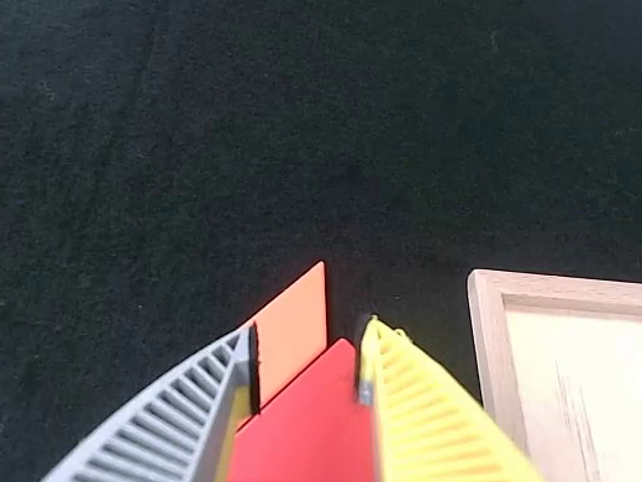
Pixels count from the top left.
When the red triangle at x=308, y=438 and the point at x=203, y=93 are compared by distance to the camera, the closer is the red triangle at x=308, y=438.
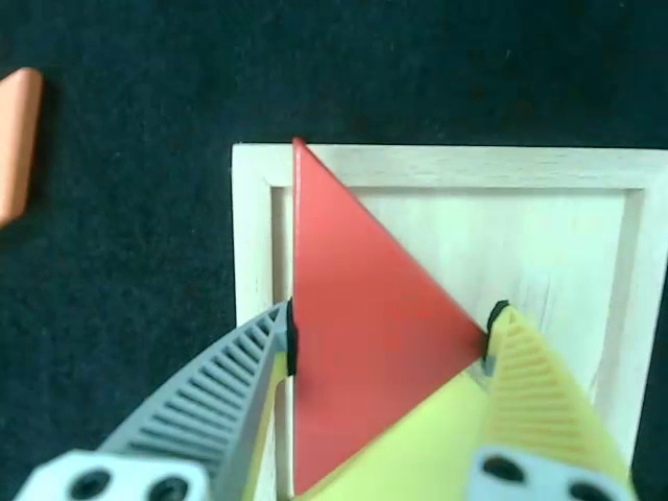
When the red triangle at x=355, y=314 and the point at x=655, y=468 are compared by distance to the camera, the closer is the red triangle at x=355, y=314.
